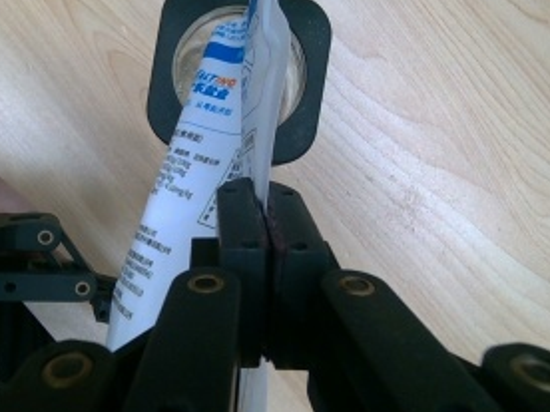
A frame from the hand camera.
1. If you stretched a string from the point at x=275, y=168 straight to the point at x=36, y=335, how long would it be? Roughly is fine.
20 centimetres
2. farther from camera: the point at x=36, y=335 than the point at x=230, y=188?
yes
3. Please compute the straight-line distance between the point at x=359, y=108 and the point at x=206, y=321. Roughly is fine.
23 centimetres
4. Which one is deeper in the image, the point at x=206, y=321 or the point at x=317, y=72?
the point at x=317, y=72
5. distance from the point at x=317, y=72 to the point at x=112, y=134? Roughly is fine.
13 centimetres
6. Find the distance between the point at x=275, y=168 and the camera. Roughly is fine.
27 centimetres
